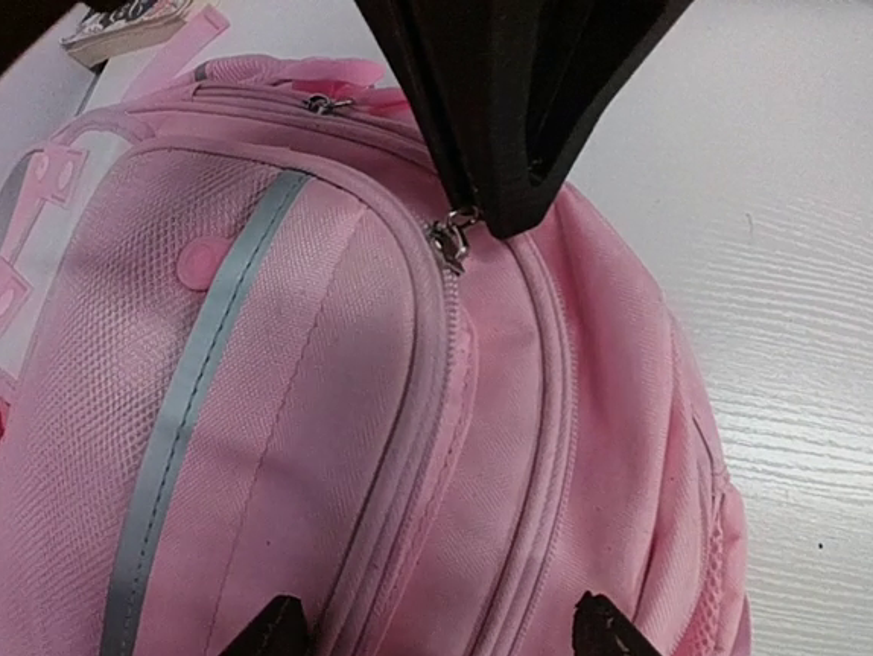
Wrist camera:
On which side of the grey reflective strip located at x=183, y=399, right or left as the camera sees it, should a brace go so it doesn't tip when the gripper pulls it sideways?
Right

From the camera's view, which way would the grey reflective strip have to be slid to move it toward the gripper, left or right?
Right

